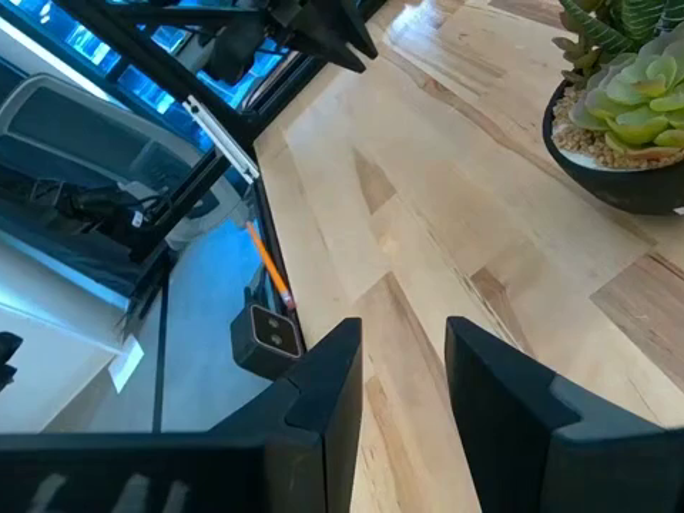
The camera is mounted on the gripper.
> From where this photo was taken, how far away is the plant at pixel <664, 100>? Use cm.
17.9
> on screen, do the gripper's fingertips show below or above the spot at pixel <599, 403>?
above
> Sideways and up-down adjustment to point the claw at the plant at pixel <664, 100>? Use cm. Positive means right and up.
+10.7, +5.0
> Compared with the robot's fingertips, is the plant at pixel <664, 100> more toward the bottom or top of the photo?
top
